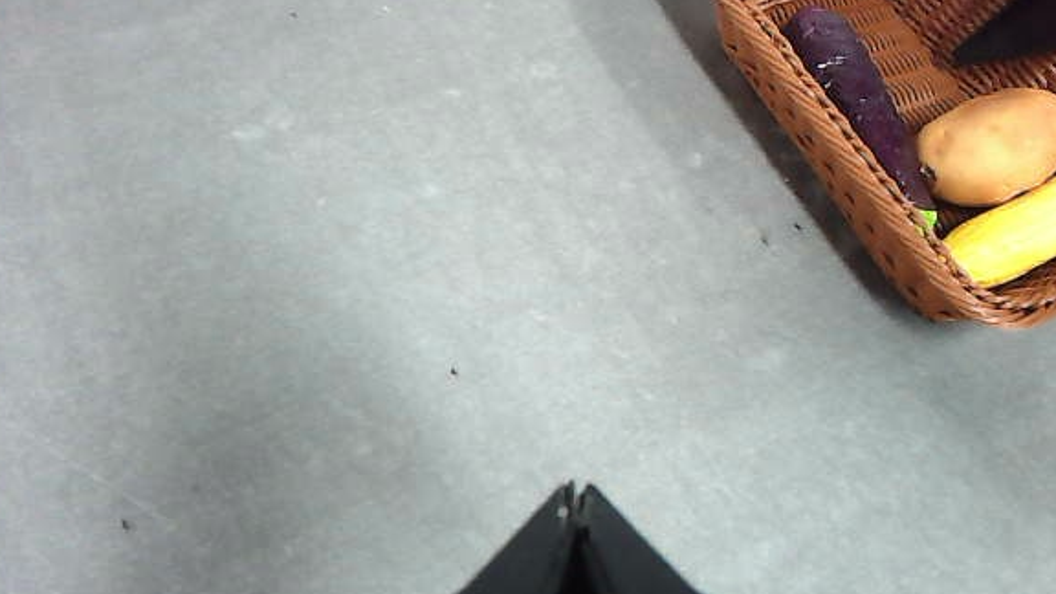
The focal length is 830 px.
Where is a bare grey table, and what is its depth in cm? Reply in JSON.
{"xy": [345, 233], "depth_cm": 41.5}
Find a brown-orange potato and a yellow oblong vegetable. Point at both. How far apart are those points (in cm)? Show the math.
Brown-orange potato: pixel (994, 147), depth ~ 43.1 cm
Yellow oblong vegetable: pixel (1040, 228), depth ~ 42.2 cm
Offset across the image ~ 4.7 cm
Depth offset = 43.1 - 42.2 = 0.9 cm
Distance = sqrt(offset across the image**2 + depth offset**2) = sqrt(4.7**2 + 0.9**2) = 4.8 cm
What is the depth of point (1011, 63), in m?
0.491
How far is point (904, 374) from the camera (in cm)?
43.6
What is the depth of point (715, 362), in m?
0.420
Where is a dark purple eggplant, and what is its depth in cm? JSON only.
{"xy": [857, 83], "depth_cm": 45.9}
